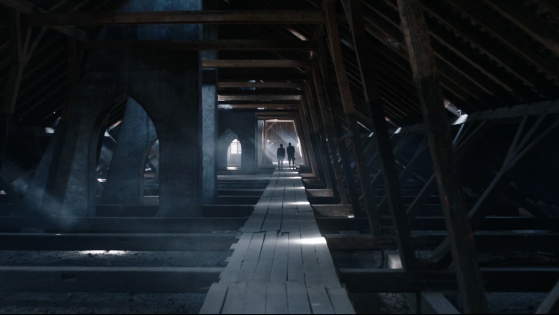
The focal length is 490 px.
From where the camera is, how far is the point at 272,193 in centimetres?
1091

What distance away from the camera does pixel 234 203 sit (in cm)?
1146

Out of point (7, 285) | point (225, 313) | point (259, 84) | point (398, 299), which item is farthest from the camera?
point (259, 84)

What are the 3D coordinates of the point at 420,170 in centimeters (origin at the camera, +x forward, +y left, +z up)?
(1201, -343, -33)

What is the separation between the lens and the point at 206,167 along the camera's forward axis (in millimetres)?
11227

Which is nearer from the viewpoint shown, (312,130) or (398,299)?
(398,299)

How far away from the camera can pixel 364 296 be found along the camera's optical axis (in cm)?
621

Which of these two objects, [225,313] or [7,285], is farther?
[7,285]

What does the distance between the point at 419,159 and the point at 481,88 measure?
231 centimetres

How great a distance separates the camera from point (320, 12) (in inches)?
299

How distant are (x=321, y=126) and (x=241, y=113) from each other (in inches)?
473

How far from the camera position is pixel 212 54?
40.5 feet

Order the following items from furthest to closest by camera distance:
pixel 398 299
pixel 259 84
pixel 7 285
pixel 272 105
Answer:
pixel 272 105 → pixel 259 84 → pixel 398 299 → pixel 7 285

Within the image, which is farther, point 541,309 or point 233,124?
point 233,124

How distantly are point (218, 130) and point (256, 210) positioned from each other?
16.6m

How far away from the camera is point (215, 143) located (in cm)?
1159

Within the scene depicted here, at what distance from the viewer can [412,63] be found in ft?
11.9

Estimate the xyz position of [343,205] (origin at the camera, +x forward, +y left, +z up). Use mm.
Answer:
(9742, -1258, -948)

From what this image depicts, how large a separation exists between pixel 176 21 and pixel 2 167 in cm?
692

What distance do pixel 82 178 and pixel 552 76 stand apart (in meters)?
7.69

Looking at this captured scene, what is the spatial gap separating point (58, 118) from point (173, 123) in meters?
4.31

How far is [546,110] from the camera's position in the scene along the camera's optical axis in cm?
514

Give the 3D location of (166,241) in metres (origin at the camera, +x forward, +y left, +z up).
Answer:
(6.37, 1.46, -1.08)
